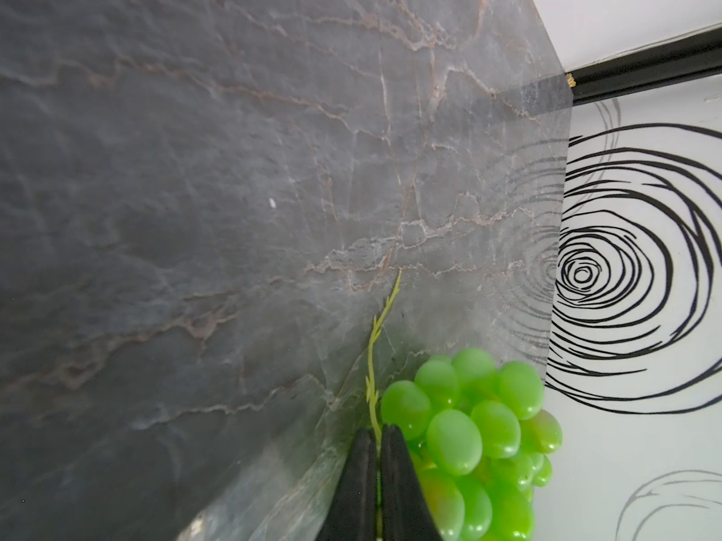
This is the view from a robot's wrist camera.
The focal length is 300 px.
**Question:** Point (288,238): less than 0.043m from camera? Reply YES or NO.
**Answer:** NO

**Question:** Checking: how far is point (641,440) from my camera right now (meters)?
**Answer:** Estimated at 0.326m.

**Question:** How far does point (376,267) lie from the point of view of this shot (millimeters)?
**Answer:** Looks like 120mm.

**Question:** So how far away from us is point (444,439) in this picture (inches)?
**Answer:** Maybe 3.8in.

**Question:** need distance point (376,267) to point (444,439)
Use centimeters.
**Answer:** About 6.1cm apart.

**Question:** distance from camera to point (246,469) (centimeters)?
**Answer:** Looks like 8.9cm.

